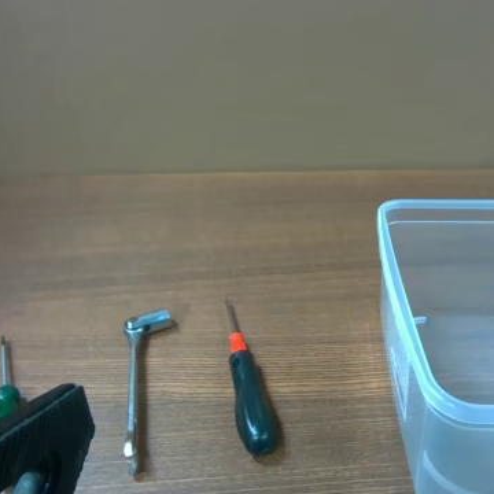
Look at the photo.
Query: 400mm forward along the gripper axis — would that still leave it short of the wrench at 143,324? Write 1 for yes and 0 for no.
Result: 0
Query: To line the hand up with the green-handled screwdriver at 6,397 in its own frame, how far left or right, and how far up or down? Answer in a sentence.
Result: Aligning the claw with the green-handled screwdriver at 6,397 in gripper coordinates takes 192mm to the left and 139mm down.
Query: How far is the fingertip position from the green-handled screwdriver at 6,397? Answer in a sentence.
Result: Right now, the green-handled screwdriver at 6,397 is 276mm from the gripper tips.
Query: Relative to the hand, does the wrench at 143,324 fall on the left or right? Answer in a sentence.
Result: In the photo, the wrench at 143,324 is found to the left of the gripper.
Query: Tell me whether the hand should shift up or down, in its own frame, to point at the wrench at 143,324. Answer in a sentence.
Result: In the gripper's own frame, the vertical direction toward the wrench at 143,324 is down.
